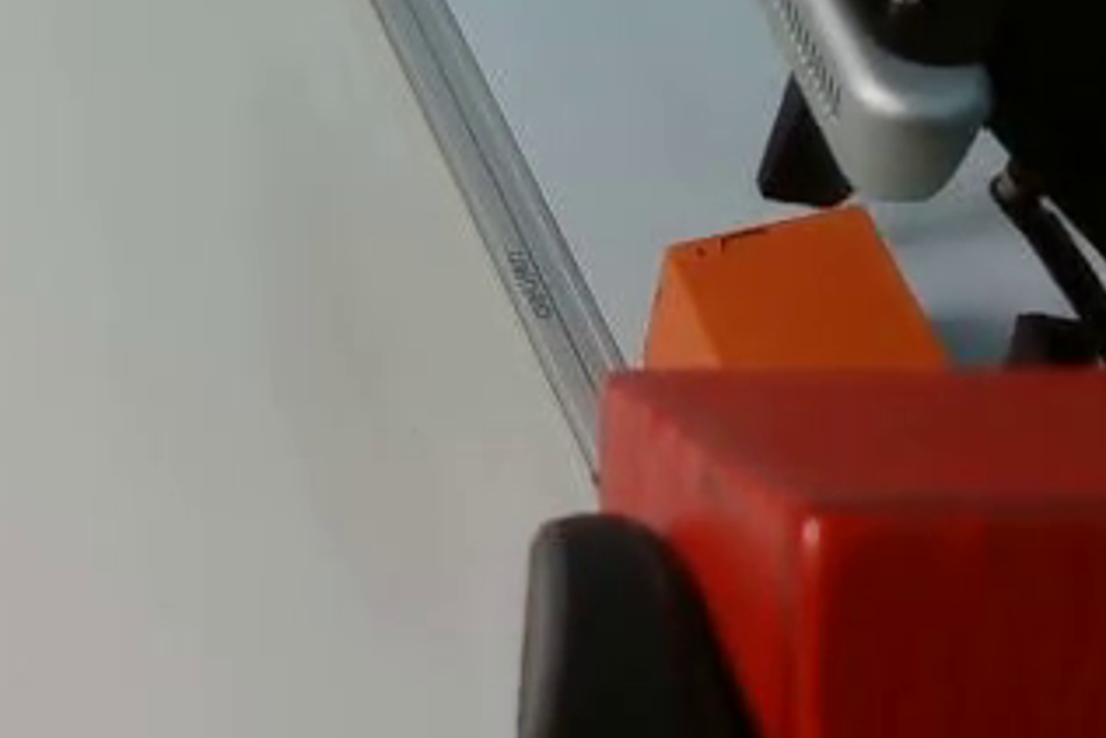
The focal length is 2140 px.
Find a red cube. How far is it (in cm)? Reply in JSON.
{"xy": [1013, 575], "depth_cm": 9.9}
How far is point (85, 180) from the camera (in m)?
0.576
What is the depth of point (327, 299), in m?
0.553
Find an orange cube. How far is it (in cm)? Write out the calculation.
Pixel: (792, 302)
Endpoints: (656, 292), (911, 292)
Size in pixels = 911 − 656 = 255 px
Actual size ≈ 5.7 cm
Depth = focal length × actual size ÷ size in pixels = 2140 × 5.7 ÷ 255 = 47.8 cm
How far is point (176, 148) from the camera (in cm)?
58.4
